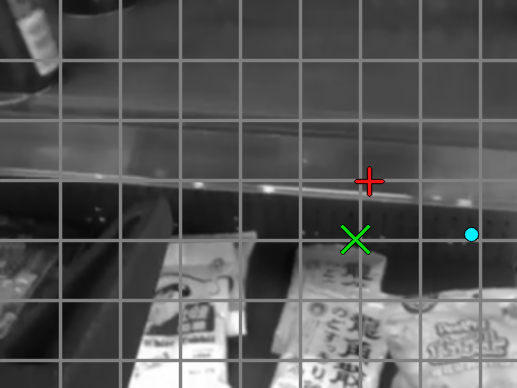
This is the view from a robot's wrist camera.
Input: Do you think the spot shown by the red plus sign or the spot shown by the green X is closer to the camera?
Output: The spot shown by the red plus sign
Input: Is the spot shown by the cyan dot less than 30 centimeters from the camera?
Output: No
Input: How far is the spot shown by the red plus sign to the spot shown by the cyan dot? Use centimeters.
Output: 48.7 centimeters
